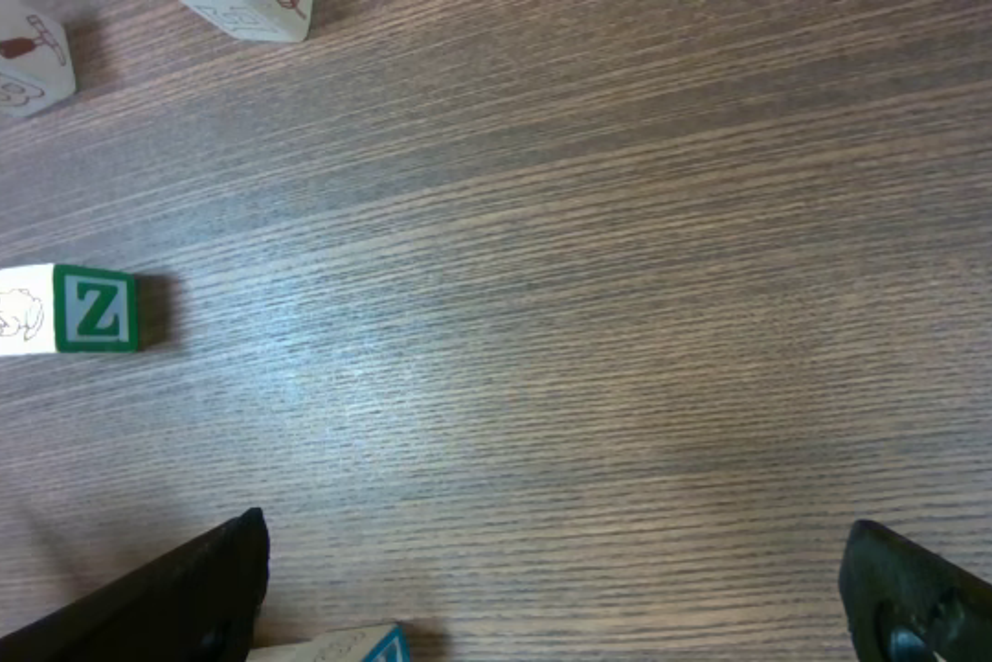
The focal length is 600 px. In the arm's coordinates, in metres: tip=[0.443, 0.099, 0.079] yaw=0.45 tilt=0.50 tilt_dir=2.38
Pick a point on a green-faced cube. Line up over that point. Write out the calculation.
Green-faced cube: at (59, 306)
Going straight down, the gripper lands at: (611, 455)
Offset right in the image ≈ -0.179 m
Offset up in the image ≈ 0.045 m
Image right, in the arm's axes = (cos(yaw), sin(yaw)) = (cos(0.45), sin(0.45)) = (0.900, 0.435)
Image up, in the arm's axes = (-sin(yaw), cos(yaw)) = (-0.435, 0.900)
Move = offset right · image right + offset up · image up = -0.179 · (0.900, 0.435) + 0.045 · (-0.435, 0.900) = (-0.181, -0.037) m
Target = tip + move = (0.443, 0.099) + (-0.181, -0.037) = (0.262, 0.062) m
Length of the move = √((-0.181)² + (-0.037)²) = 0.185 m
Lined up before the move (within 0.02 m)? 0.185 ≥ 0.02, so no
